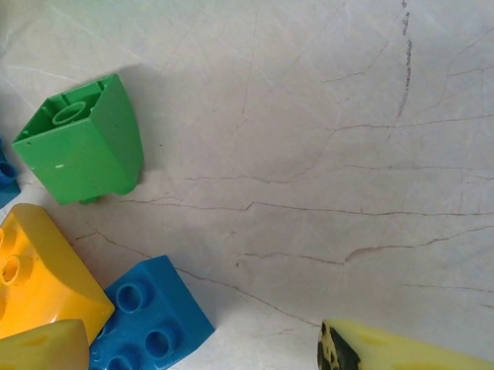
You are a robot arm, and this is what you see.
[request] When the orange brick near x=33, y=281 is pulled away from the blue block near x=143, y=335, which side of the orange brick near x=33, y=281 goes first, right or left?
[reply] left
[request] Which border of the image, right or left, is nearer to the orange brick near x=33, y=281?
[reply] left
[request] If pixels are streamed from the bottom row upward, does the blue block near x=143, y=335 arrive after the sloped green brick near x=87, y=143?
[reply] no
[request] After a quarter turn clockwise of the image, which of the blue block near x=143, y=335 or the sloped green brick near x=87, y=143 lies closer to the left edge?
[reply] the blue block
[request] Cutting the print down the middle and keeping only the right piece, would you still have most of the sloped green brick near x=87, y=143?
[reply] no
